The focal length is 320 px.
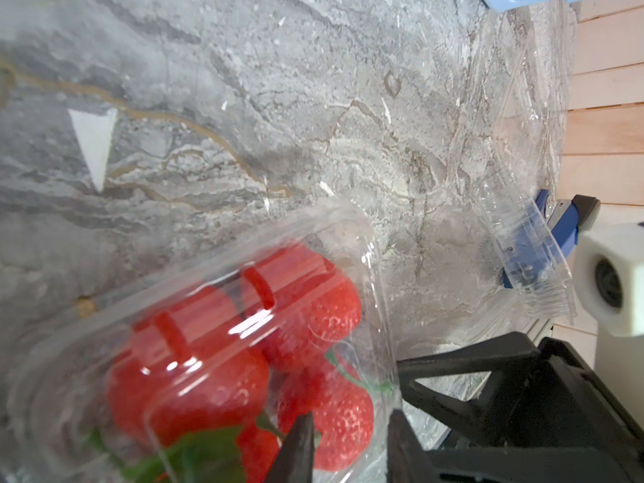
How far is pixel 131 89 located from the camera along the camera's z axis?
0.091 m

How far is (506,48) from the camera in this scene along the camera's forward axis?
249 mm

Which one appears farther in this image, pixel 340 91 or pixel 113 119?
pixel 340 91

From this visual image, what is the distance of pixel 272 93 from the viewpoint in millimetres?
118

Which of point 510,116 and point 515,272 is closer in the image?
point 510,116

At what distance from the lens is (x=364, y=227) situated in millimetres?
163

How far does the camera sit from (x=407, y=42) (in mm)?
165

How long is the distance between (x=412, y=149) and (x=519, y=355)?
11.9 cm

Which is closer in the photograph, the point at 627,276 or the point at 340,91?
the point at 627,276

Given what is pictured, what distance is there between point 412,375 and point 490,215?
0.553 feet

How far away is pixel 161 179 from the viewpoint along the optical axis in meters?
0.099

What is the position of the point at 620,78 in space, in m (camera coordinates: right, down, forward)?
(0.433, -0.221, 0.434)

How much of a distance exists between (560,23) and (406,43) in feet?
1.008

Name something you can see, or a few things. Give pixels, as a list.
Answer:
- clear box [195, 356]

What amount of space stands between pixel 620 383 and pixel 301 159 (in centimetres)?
16.1

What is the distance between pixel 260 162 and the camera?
119mm

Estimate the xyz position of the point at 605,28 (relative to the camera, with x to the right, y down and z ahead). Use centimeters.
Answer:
(41.2, -28.9, 43.6)

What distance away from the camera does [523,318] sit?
404 millimetres
